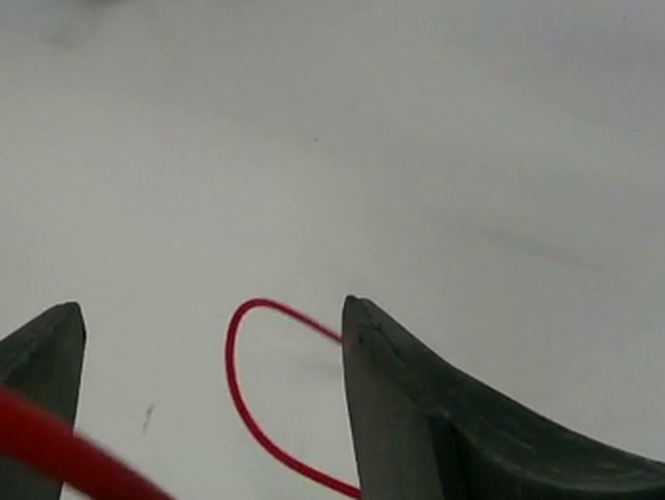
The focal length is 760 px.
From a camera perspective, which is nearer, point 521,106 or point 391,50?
point 521,106

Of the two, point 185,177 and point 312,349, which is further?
point 185,177

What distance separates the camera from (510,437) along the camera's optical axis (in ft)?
0.28

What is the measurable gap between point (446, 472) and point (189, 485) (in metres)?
0.26

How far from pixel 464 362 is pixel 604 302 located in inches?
2.07

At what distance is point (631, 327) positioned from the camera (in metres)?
0.27

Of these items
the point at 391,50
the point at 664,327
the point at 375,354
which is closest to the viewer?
the point at 375,354

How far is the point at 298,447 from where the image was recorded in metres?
0.30

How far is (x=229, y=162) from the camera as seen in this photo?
375 millimetres

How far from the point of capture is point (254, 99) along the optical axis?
383mm

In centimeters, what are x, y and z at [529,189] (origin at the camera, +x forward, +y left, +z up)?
(30.3, -7.5, 2.4)

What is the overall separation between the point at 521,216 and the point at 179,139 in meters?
0.19

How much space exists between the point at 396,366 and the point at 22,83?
445 millimetres

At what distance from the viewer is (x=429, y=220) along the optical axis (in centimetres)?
31.6

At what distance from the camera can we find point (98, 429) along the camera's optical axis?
0.35 meters

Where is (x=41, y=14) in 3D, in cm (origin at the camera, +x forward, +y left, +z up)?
(49.9, 20.1, 16.3)

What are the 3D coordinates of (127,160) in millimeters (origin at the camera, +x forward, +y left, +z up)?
(408, 113, 49)

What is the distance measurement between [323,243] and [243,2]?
16.2cm

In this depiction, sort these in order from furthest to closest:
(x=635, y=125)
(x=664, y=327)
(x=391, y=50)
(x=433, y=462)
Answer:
(x=391, y=50) > (x=635, y=125) > (x=664, y=327) > (x=433, y=462)

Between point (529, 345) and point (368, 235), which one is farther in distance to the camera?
point (368, 235)

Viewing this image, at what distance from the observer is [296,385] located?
12.35 inches

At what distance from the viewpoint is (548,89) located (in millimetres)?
316

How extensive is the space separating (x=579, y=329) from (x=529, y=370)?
0.02 metres
